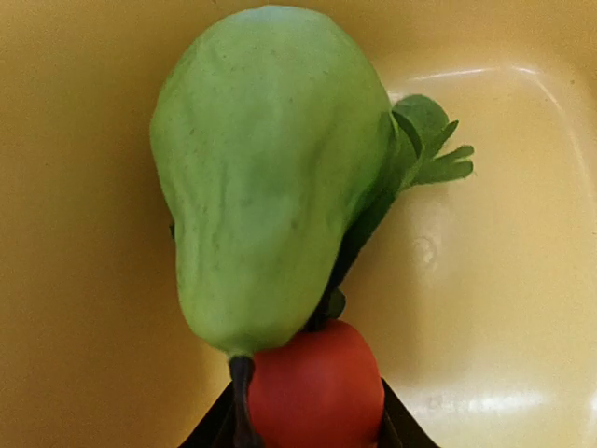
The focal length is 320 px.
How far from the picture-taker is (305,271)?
63 millimetres

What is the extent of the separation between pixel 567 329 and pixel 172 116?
15.9 cm

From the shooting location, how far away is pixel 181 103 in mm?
63

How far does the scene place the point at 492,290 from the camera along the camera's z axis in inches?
4.22

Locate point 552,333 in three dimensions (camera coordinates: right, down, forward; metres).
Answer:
(0.104, 0.043, 0.098)

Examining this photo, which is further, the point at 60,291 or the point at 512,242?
the point at 512,242

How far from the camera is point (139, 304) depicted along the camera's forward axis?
0.318 feet

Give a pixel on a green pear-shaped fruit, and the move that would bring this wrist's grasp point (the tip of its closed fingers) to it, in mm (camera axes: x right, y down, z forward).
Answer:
(270,177), offset (-7, -63, -35)

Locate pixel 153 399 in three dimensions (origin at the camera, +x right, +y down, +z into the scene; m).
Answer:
(-0.054, 0.060, 0.092)

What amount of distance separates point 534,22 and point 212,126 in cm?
11.9

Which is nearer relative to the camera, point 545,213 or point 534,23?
point 534,23

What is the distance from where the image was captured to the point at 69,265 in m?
0.073

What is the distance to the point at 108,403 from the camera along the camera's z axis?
7.5 centimetres

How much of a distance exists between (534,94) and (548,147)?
2.3cm

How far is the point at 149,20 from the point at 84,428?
11.8 centimetres

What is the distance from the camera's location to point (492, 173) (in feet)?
0.352

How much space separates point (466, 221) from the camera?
111 millimetres

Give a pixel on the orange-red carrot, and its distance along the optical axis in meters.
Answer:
(317, 383), 0.064 meters

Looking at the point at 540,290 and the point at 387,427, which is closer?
the point at 387,427
